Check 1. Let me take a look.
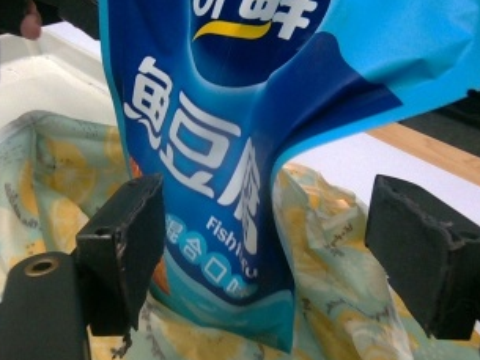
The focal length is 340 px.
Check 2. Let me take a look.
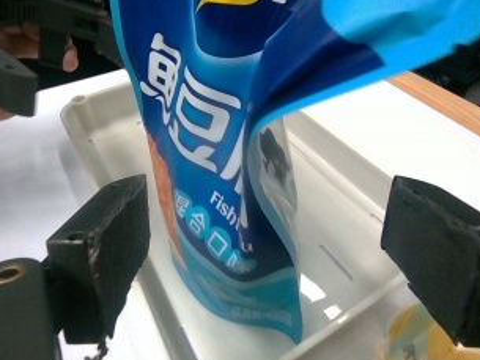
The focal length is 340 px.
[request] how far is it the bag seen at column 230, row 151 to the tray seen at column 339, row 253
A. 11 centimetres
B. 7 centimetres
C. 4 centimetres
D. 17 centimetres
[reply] D. 17 centimetres
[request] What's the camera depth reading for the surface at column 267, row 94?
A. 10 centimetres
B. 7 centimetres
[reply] A. 10 centimetres
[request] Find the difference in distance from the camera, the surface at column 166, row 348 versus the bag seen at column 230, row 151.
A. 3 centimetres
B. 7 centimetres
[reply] B. 7 centimetres
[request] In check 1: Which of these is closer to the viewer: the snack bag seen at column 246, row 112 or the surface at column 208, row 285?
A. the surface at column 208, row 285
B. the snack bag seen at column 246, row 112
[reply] B. the snack bag seen at column 246, row 112
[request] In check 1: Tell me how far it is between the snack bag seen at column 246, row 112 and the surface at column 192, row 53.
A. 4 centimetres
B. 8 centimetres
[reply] A. 4 centimetres
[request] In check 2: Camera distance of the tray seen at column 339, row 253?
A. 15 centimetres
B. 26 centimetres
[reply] B. 26 centimetres
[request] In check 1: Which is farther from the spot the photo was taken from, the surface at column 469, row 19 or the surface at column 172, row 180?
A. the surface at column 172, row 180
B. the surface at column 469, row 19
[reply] A. the surface at column 172, row 180
